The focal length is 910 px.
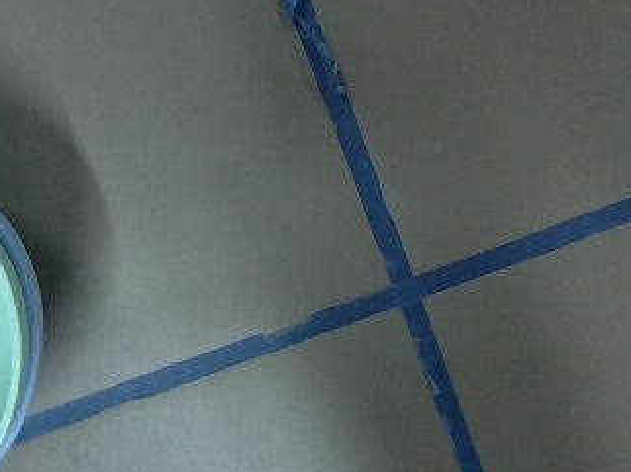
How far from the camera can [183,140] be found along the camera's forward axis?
382mm

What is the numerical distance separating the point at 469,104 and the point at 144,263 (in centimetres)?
15.4

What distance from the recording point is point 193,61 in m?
0.379

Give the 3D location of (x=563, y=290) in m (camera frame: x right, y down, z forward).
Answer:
(0.104, 0.023, 0.397)

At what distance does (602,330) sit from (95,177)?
0.225m

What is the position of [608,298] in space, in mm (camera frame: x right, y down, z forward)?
(123, 26, 399)

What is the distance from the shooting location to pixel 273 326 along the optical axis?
1.292ft

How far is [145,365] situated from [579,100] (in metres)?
0.215

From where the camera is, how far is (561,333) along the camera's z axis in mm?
400

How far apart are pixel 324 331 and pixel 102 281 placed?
98 mm

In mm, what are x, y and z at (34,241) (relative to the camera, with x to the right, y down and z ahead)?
(-121, 3, 385)

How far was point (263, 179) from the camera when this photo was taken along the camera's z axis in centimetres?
38.6

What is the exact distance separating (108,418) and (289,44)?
18.0 centimetres

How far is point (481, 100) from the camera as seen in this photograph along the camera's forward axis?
0.386 meters

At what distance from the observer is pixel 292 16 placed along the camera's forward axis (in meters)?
0.377

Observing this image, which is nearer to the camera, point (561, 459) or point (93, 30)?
point (93, 30)

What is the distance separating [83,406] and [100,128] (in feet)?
0.399

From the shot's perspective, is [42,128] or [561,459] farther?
[561,459]

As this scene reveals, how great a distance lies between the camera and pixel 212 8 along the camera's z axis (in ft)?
1.235

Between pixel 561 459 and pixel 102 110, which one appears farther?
pixel 561 459

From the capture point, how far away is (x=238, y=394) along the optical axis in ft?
1.301
